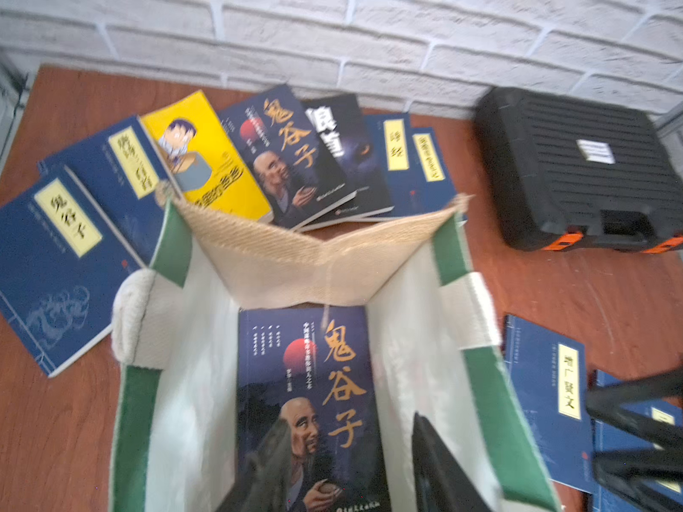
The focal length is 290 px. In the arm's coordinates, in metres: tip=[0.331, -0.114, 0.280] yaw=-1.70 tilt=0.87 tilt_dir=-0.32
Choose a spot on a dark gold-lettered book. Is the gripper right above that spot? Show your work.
Dark gold-lettered book: at (305, 399)
Where the gripper would land: (306, 397)
Gap right in the picture ≈ -0.002 m
Gap up in the picture ≈ -0.002 m
Picture right, in the arm's axes = (cos(yaw), sin(yaw)) = (cos(-1.70), sin(-1.70)) = (-0.129, -0.992)
Picture up, in the arm's axes = (-sin(yaw), cos(yaw)) = (0.992, -0.129)
Move = gap right × picture right + gap up × picture up = -0.002 × (-0.129, -0.992) + (-0.002) × (0.992, -0.129) = (-0.002, 0.002) m
Target = tip + move = (0.331, -0.114) + (-0.002, 0.002) = (0.329, -0.112) m
Length of the move = √((-0.002)² + 0.002²) = 0.003 m
Lined up (within 0.02 m)? 0.003 < 0.02, so yes
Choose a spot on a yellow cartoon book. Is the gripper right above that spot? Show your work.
Yellow cartoon book: at (203, 160)
Where the gripper would land: (306, 397)
Gap right in the picture ≈ -0.152 m
Gap up in the picture ≈ 0.274 m
Picture right, in the arm's axes = (cos(yaw), sin(yaw)) = (cos(-1.70), sin(-1.70)) = (-0.129, -0.992)
Picture up, in the arm's axes = (-sin(yaw), cos(yaw)) = (0.992, -0.129)
Move = gap right × picture right + gap up × picture up = -0.152 × (-0.129, -0.992) + 0.274 × (0.992, -0.129) = (0.291, 0.115) m
Target = tip + move = (0.331, -0.114) + (0.291, 0.115) = (0.622, 0.001) m
Length of the move = √(0.291² + 0.115²) = 0.313 m
Lined up (within 0.02 m)? 0.313 ≥ 0.02, so no
